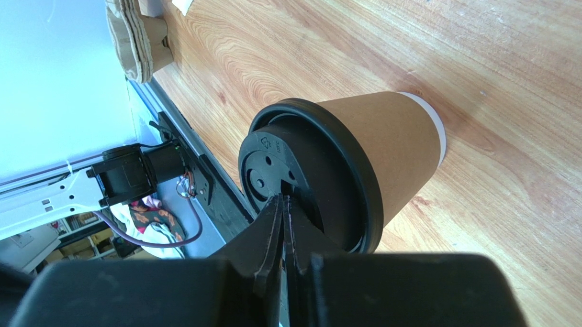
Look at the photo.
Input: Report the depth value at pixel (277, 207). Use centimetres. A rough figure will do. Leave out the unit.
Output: 12
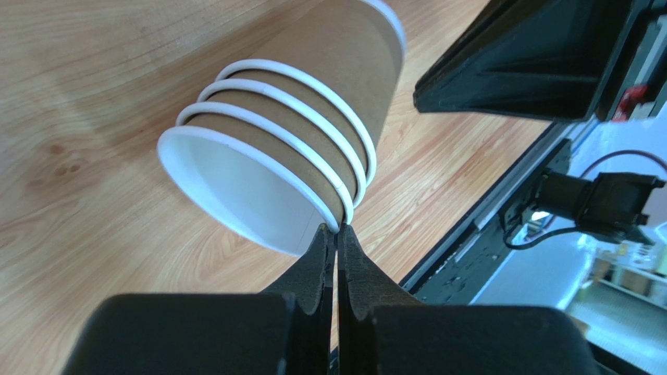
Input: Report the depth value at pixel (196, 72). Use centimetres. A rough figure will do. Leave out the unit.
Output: 19
